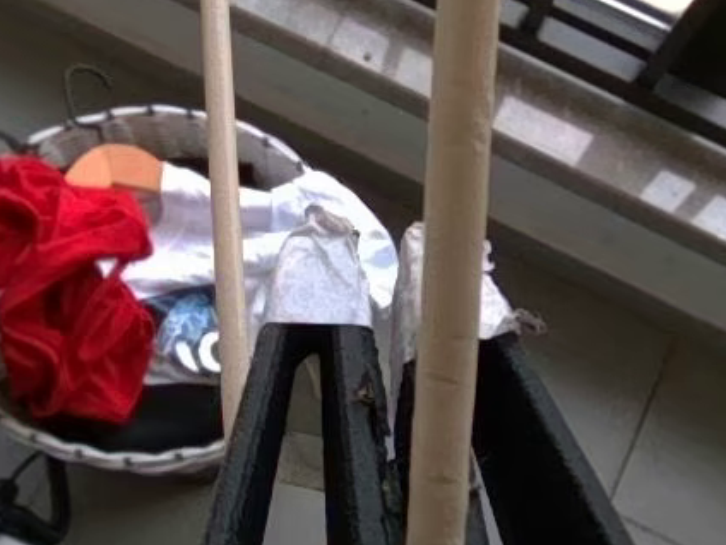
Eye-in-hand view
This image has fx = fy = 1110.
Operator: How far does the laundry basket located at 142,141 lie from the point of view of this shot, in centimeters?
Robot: The laundry basket located at 142,141 sits about 108.6cm away.
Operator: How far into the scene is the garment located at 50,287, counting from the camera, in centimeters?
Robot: That's 90.5cm.
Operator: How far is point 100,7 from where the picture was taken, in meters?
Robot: Around 1.294m.
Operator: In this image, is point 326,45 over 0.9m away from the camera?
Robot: Yes
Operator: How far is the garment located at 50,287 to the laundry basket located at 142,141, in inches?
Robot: About 9.1in apart.
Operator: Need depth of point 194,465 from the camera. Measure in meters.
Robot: About 0.956m.
